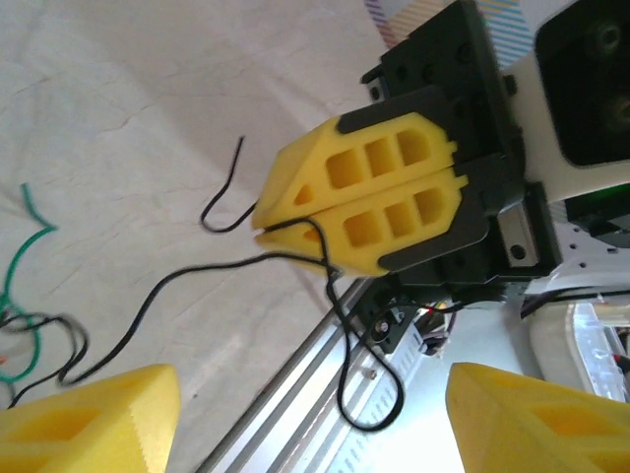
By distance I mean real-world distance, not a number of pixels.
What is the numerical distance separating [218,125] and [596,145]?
0.303m

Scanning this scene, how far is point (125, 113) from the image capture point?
0.960ft

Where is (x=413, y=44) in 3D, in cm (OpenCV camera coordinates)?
(3.8, -7.1, 14.1)

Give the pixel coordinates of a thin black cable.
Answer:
(148, 298)

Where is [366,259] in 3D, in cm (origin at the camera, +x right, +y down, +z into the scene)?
(1.7, 0.7, 11.7)

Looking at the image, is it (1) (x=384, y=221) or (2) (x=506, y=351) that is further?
(2) (x=506, y=351)

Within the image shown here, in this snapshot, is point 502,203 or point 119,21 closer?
point 502,203

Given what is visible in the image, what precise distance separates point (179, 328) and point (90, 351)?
0.197 feet

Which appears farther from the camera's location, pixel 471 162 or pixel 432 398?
pixel 432 398

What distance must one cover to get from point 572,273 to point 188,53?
0.396 m

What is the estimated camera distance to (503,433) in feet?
0.227

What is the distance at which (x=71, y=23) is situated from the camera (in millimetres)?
280

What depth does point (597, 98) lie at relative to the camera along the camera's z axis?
9.5 centimetres

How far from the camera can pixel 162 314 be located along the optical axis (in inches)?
10.96

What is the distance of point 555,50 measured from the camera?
100 mm

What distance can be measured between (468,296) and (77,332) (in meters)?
0.335

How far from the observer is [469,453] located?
0.084 meters

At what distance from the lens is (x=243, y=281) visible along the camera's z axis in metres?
0.330
